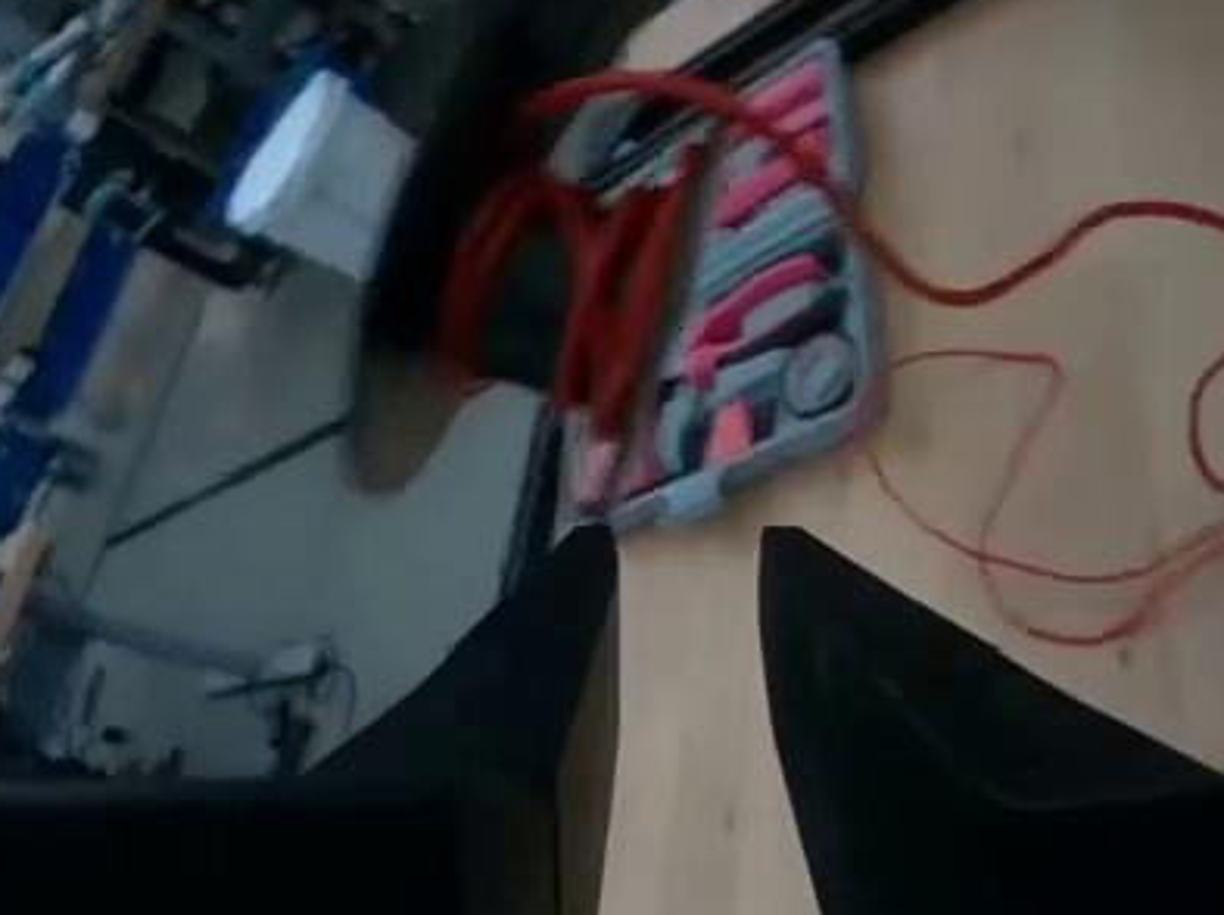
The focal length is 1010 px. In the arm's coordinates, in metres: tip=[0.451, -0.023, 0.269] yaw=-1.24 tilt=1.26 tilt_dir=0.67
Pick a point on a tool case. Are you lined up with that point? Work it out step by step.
Tool case: at (773, 368)
Going straight down, the gripper lands: right of the picture
Gap right in the picture: about -0.131 m
Gap up in the picture: about 0.288 m
Picture right, in the arm's axes = (cos(yaw), sin(yaw)) = (cos(-1.24), sin(-1.24)) = (0.325, -0.946)
Picture up, in the arm's axes = (-sin(yaw), cos(yaw)) = (0.946, 0.325)
Move = gap right * picture right + gap up * picture up = -0.131 * (0.325, -0.946) + 0.288 * (0.946, 0.325) = (0.230, 0.218) m
Goal = tip + move = (0.451, -0.023) + (0.230, 0.218) = (0.681, 0.195) m
Distance to move = sqrt(0.230^2 + 0.218^2) = 0.317 m
Lined up (within 0.02 m)? 0.317 >= 0.02, so no
